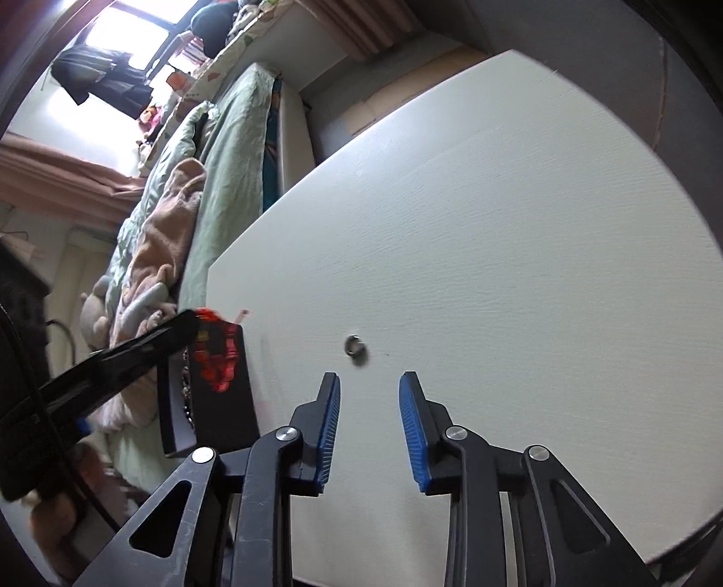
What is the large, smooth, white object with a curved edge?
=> A tabletop
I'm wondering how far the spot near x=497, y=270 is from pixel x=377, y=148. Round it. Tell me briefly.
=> About 14 cm.
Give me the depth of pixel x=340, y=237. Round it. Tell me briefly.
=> Around 20 cm.
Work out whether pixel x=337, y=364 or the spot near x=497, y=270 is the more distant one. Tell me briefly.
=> The farther one is pixel x=337, y=364.
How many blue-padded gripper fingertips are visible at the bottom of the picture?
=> Two
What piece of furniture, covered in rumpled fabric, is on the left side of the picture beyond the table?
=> A bed
